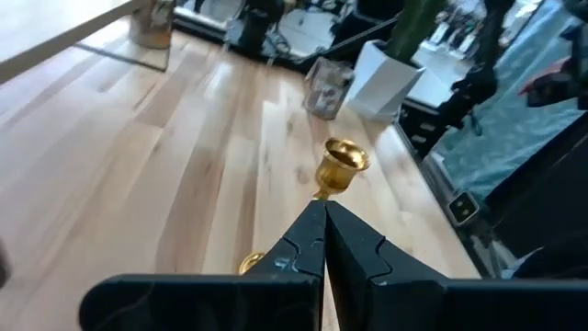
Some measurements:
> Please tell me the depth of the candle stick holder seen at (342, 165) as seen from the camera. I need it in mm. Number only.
188
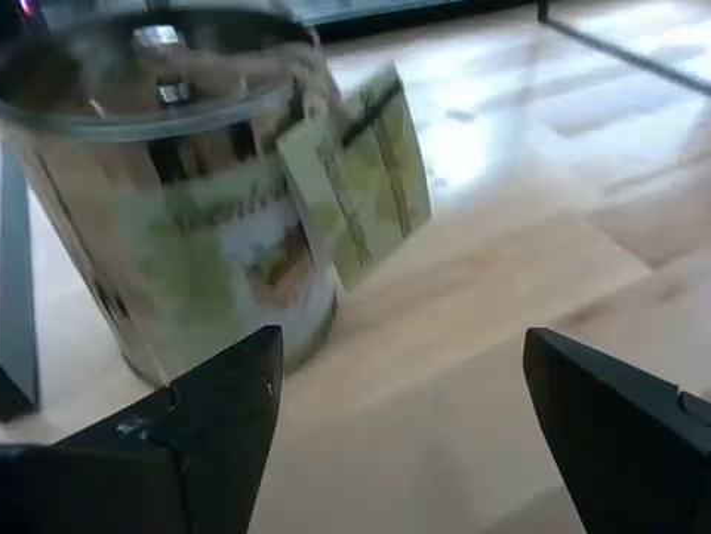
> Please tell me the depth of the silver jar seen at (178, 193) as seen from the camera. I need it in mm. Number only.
103
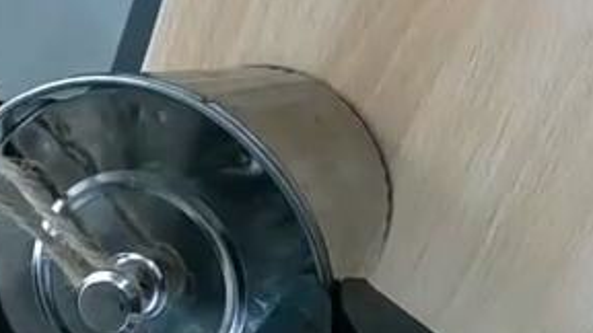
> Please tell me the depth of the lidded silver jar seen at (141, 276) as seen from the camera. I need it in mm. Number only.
112
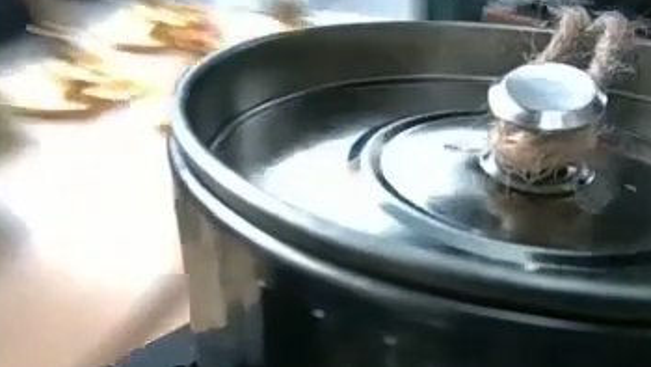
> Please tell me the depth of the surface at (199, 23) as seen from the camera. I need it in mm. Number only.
428
